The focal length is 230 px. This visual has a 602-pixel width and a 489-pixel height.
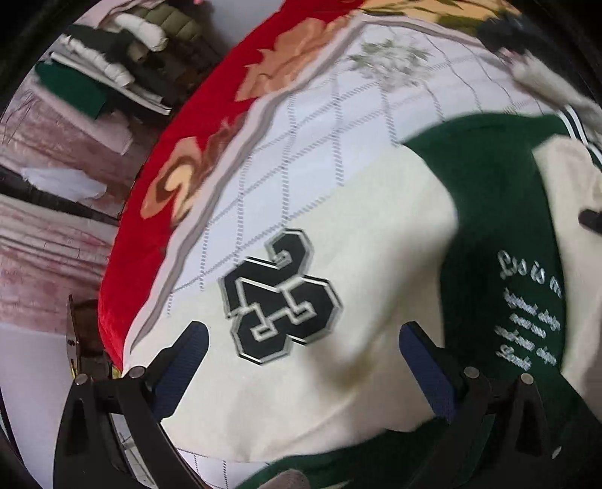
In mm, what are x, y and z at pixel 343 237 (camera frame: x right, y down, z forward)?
(30, -15, 169)

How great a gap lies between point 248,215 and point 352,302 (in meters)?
0.130

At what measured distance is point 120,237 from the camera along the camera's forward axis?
0.337 metres

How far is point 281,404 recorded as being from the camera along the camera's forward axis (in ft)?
0.512

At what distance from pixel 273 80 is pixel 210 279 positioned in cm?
29.3

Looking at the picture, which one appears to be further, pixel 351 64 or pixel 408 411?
pixel 351 64

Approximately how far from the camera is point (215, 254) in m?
0.225

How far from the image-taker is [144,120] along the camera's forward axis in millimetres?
888

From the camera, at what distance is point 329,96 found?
8.29 inches

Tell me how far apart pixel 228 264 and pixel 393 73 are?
28.0 cm

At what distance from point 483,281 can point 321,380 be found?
0.133 meters

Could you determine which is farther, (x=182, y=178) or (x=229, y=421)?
(x=182, y=178)

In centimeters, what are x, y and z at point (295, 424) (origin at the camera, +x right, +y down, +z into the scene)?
(-0.6, 13.0, 14.5)

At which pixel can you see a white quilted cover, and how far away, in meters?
(320, 124), 0.206 meters

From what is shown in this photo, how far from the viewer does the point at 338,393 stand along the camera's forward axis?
5.55 inches

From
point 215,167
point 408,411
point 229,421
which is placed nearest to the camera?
point 408,411

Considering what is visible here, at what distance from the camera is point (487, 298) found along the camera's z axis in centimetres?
11.2

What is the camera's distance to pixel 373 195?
16.6 cm
